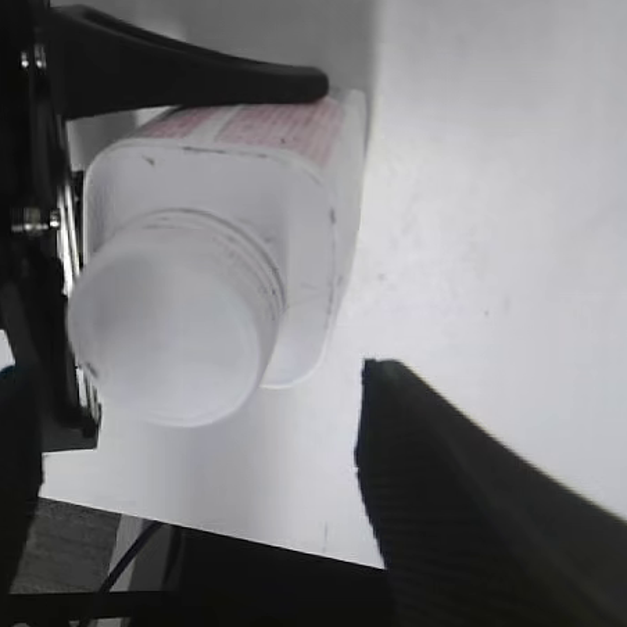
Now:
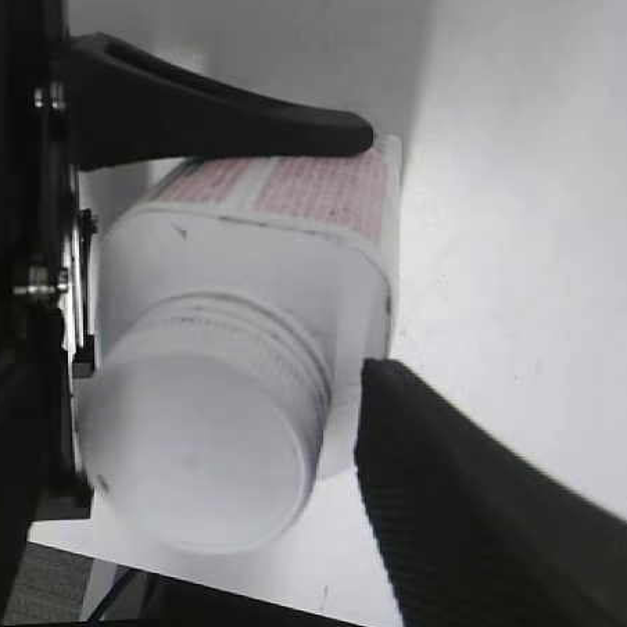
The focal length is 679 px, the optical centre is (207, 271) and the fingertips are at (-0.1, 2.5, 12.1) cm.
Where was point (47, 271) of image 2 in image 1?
[40, 210]
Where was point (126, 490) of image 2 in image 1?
[116, 370]
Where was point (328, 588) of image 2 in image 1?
[327, 528]
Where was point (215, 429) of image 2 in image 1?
[183, 312]
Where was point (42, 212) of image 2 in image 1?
[33, 162]
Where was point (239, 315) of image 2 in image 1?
[199, 223]
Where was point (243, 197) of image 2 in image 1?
[205, 132]
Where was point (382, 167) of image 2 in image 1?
[339, 112]
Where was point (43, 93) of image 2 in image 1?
[28, 54]
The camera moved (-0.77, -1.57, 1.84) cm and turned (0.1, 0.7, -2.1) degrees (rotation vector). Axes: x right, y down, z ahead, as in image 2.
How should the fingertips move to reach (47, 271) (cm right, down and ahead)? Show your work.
Match in image 1: (40, 210)
Lens distortion: small
Without the rotation = (40, 210) rotated by (-0.1, -0.7, 2.1) degrees = (34, 205)
Disparity in y = 205 − 271 = -66 px
Pixels from centre = 205 − 271 = -66 px
Depth = (focal length × move down − pixels from centre × move ahead) / disparity = (679 × (-1.57) − (-66) × 1.84) / (-66) = (-1066.03 − (-121.44)) / (-66) = -944.59 / (-66) = 14.3 cm
Right of the camera = (x − centre x) × depth / focal length = (47 − 207) × 14.3 / 679 = -3.4 cm
Down from the camera = (y − centre y) × depth / focal length = (271 − 271) × 14.3 / 679 = 0.0 cm
Offset = (right, down, depth) − fingertips = (-3.4, 0.0, 14.3) − (-0.1, 2.5, 12.1) = (-3.3, -2.5, 2.2) cm
Between the fingers? no
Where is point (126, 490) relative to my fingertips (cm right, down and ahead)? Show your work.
Match in image 1: (116, 370)
Lens distortion: small
Without the rotation = (116, 370) rotated by (-0.1, -0.7, 2.1) degrees = (104, 368)
Disparity in y = 368 − 490 = -122 px
Pixels from centre = 368 − 271 = 97 px
Depth = (focal length × move down − pixels from centre × move ahead) / disparity = (679 × (-1.57) − 97 × 1.84) / (-122) = (-1066.03 − 178.48) / (-122) = -1244.51 / (-122) = 10.2 cm
Right of the camera = (x − centre x) × depth / focal length = (126 − 207) × 10.2 / 679 = -1.2 cm
Down from the camera = (y − centre y) × depth / focal length = (490 − 271) × 10.2 / 679 = 3.3 cm
Offset = (right, down, depth) − fingertips = (-1.2, 3.3, 10.2) − (-0.1, 2.5, 12.1) = (-1.1, 0.8, -1.9) cm
Between the fingers? yes
